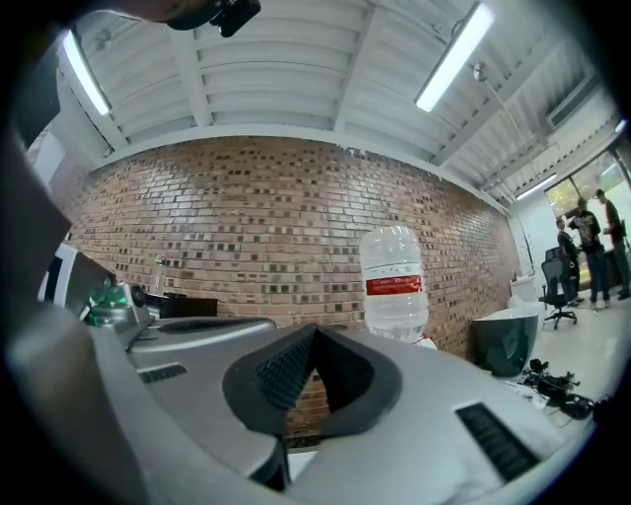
What's the depth to the bottle at [394, 281] in m? 0.438 metres
what is distance of pixel [263, 145] to the camera
In m, please. 1.103 metres
